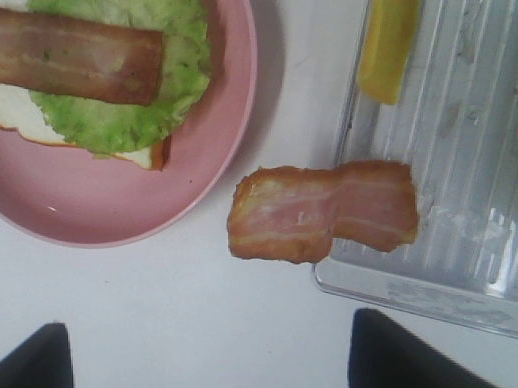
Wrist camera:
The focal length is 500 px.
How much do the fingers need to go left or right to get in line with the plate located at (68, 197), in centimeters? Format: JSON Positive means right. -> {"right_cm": -8.1}
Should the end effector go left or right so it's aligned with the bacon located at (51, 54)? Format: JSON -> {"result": "left"}
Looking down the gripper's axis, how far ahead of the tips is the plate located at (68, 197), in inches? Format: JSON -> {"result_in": 8.1}
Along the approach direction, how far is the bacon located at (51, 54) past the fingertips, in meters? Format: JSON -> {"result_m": 0.200}
